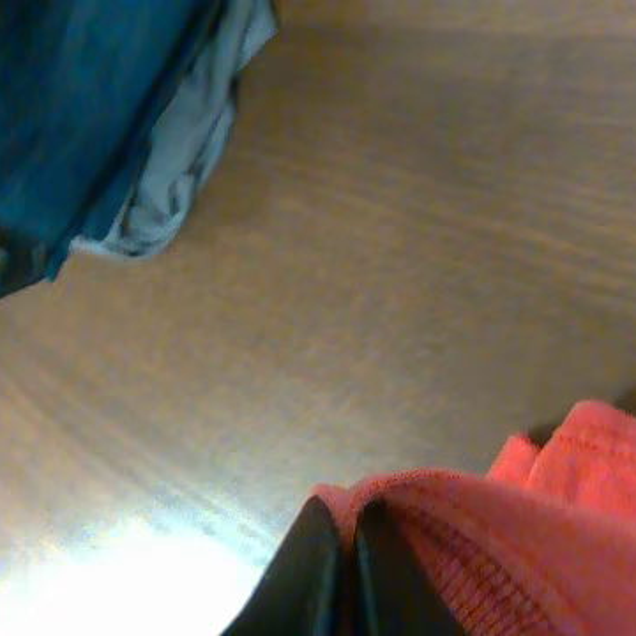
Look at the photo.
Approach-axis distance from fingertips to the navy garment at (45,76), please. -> about 25.0 cm
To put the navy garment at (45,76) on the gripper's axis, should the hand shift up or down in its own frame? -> up
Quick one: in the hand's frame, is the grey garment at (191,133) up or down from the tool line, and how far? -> up by 3.4 cm
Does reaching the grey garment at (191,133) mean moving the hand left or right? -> left
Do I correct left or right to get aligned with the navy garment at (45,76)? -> left
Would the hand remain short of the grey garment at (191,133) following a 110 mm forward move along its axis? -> yes
